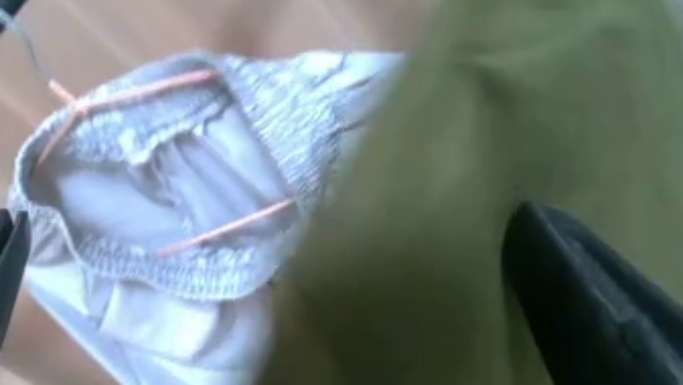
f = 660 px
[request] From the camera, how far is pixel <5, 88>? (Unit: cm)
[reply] 55
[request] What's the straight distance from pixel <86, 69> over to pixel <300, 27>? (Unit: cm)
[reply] 26
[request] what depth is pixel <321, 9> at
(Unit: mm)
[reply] 780
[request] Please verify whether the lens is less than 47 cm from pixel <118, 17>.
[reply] No
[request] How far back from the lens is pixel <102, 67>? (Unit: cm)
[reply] 61
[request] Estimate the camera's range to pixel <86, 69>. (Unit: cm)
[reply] 60
